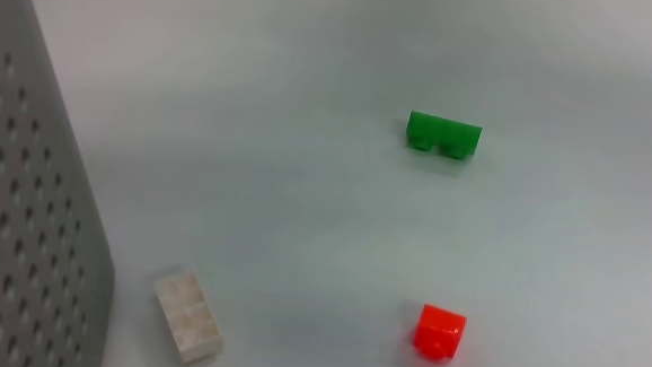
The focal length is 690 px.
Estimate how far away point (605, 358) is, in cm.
25.5
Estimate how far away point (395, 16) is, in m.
0.377
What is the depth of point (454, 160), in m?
0.313
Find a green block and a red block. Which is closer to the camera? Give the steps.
Green block: at (456, 138), depth ≈ 30.2 cm
Red block: at (439, 332), depth ≈ 24.4 cm
Comparison: 24.4 < 30.2
Closer to the camera: red block
